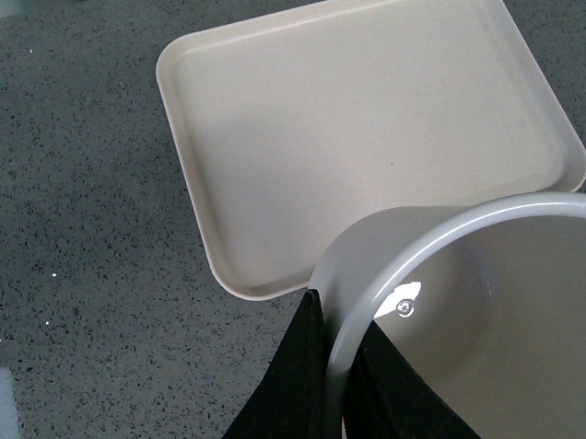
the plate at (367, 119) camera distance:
0.293 m
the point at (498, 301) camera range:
0.146 m
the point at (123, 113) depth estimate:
0.282 m
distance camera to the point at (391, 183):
0.278 m
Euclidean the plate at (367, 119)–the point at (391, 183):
0.057 m
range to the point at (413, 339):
0.158 m
